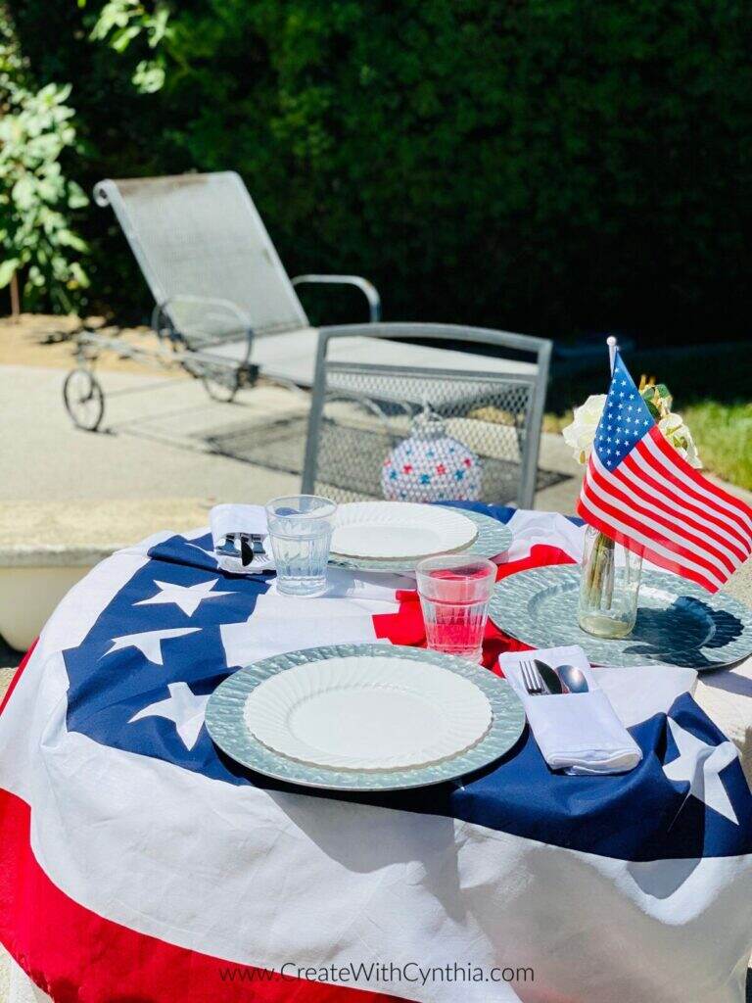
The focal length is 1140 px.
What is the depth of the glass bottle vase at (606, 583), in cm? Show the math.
Endpoints: (603, 534), (593, 636)
Actual size ≈ 17.1 cm
Apparent size = sqrt((603 - 593)^2 + (636 - 534)^2) = 102 px
Depth = focal length * actual size / apparent size = 1140 * 17.1 / 102 = 191.1 cm
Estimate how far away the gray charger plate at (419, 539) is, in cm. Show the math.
Endpoints: (331, 537), (512, 537)
Actual size ≈ 35.3 cm
Apparent size = 512 - 331 = 181 px
Depth = focal length * actual size / apparent size = 1140 * 35.3 / 181 = 222.3 cm
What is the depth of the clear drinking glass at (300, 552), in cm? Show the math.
Endpoints: (300, 494), (300, 596)
Actual size ≈ 18.1 cm
Apparent size = 596 - 494 = 102 px
Depth = focal length * actual size / apparent size = 1140 * 18.1 / 102 = 202.3 cm
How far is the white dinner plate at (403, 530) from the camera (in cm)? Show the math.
Endpoints: (332, 530), (477, 530)
Actual size ≈ 29.1 cm
Apparent size = 477 - 332 = 145 px
Depth = focal length * actual size / apparent size = 1140 * 29.1 / 145 = 228.8 cm
